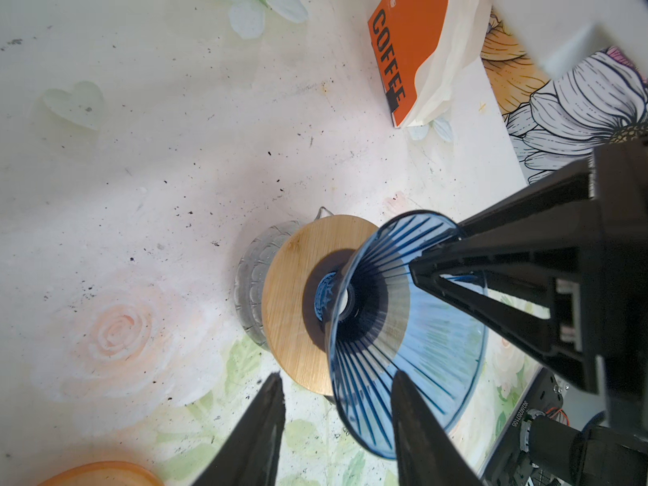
sensor-to-point at <373, 128> distance: 321 millimetres.
the point at <569, 94> → the point at <239, 432> length: 607 millimetres.
the point at <168, 141> distance from viewpoint: 230 millimetres.
the point at <508, 264> z-depth: 100 millimetres.
measured depth of the point at <239, 432>: 70 millimetres.
